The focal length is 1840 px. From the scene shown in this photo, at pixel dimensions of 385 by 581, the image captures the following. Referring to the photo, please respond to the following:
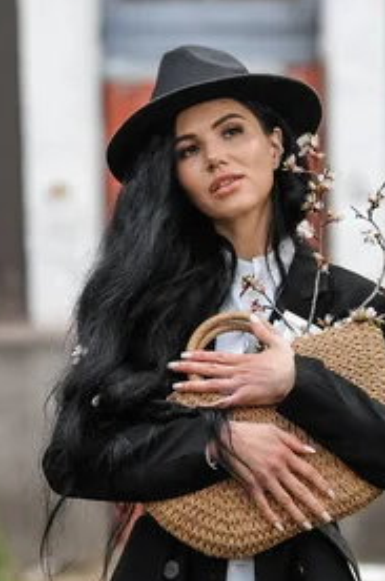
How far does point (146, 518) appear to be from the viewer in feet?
11.1

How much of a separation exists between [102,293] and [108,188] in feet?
23.1

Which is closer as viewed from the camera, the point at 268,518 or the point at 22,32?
the point at 268,518

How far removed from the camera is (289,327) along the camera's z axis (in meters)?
3.44

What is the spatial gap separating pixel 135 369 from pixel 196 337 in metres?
0.20

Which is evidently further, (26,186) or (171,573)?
(26,186)

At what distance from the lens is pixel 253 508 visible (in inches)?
124

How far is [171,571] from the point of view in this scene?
10.7 ft

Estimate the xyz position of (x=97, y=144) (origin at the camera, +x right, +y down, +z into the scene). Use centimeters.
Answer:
(-53, -82, 1033)

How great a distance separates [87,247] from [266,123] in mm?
6538

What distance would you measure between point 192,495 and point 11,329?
7026mm

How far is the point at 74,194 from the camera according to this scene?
400 inches

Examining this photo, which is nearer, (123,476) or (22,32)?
(123,476)

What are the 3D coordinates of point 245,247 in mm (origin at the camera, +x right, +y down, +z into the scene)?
(101, -83, 3546)

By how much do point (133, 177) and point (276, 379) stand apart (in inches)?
24.7

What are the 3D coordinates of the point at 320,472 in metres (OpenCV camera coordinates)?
(0.22, 0.32, 3.19)

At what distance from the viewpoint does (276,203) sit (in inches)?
143

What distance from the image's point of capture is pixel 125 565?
337 centimetres

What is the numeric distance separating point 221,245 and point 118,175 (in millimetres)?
287

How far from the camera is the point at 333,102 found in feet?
33.2

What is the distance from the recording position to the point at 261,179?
3492mm
